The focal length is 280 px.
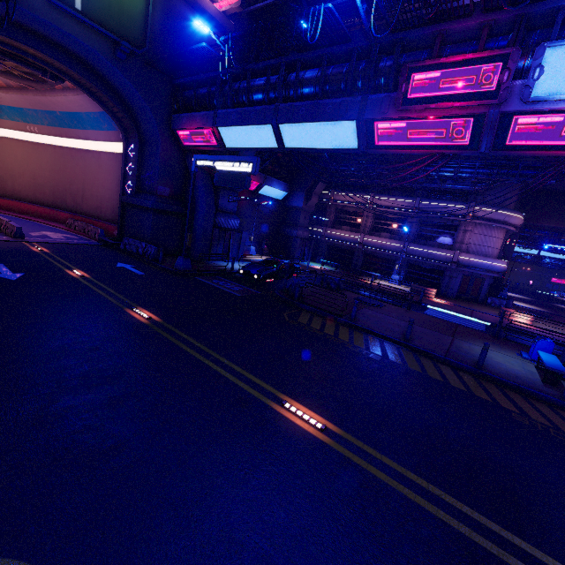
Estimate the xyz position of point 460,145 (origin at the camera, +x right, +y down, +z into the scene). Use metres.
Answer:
(7.18, -5.54, 11.40)

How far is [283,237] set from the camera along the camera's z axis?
34594 mm

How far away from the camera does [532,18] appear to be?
941 cm

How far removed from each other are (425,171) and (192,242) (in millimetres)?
19552

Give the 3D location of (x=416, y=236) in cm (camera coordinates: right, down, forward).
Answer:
(1454, -504, 3070)

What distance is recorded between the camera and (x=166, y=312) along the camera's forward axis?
11.6 m

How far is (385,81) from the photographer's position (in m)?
12.3

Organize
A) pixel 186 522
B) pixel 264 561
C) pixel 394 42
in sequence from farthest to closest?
pixel 394 42
pixel 186 522
pixel 264 561

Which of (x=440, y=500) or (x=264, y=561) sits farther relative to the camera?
(x=440, y=500)

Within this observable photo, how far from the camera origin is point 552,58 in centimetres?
876

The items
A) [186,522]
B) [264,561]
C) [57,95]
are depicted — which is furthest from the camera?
[57,95]

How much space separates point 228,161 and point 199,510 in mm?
15507

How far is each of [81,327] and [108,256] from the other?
12.1m

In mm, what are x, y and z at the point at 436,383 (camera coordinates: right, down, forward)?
(5381, 3531, 9867)

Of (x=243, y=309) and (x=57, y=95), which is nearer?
(x=243, y=309)

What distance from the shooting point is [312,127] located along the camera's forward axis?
47.5 ft

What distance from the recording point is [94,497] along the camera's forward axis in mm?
4156

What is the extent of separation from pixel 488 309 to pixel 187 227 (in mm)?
27347

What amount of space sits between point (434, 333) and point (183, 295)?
13409mm

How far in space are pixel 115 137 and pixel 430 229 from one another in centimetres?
3144

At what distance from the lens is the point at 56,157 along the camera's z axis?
94.8 ft

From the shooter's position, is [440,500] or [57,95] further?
[57,95]

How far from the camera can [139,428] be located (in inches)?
218
